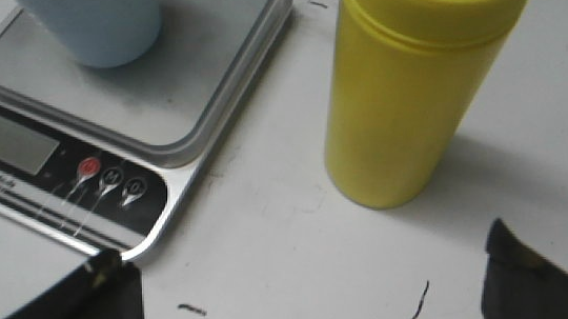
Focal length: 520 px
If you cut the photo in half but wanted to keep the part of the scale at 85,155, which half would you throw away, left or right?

Right.

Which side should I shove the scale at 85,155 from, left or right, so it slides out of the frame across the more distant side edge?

Left.

